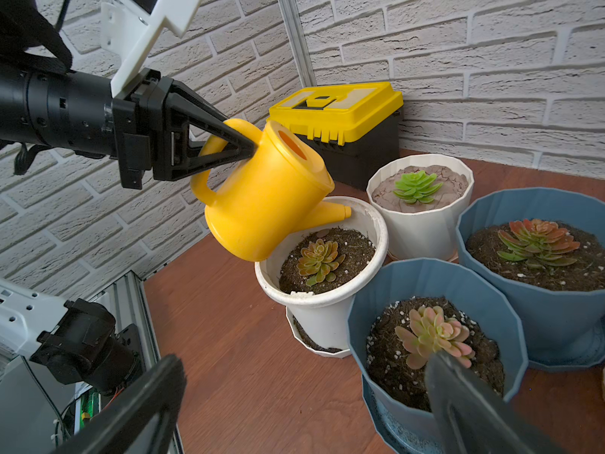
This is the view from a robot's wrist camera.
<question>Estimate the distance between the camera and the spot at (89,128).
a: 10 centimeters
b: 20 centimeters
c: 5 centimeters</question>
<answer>b: 20 centimeters</answer>
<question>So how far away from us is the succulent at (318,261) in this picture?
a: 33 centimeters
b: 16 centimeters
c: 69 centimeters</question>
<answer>a: 33 centimeters</answer>
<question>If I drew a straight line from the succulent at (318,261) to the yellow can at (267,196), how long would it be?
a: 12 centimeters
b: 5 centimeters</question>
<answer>a: 12 centimeters</answer>
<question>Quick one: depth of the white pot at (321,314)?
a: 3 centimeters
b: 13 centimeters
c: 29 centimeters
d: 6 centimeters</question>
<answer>c: 29 centimeters</answer>
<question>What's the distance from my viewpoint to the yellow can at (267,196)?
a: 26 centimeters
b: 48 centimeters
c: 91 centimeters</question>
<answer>a: 26 centimeters</answer>
